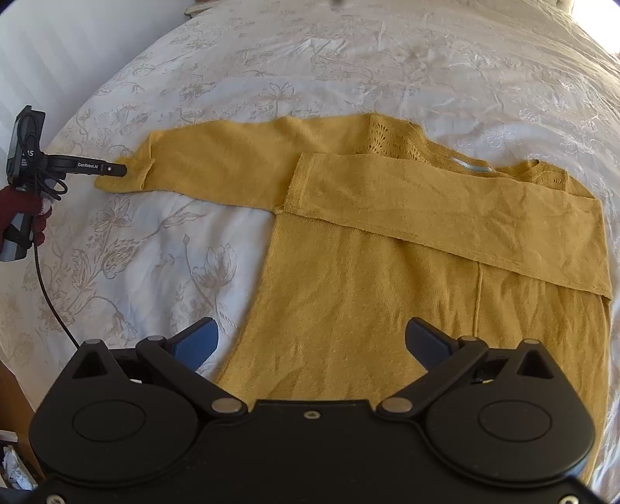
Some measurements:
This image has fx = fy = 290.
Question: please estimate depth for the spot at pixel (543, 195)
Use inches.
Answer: The distance between the lens and the spot at pixel (543, 195) is 10.1 inches.

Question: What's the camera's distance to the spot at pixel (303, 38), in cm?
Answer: The spot at pixel (303, 38) has a depth from the camera of 48.0 centimeters.

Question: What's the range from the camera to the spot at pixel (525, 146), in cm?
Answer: In this image, the depth of the spot at pixel (525, 146) is roughly 29.4 centimeters.

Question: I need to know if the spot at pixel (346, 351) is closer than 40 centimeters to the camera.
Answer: yes

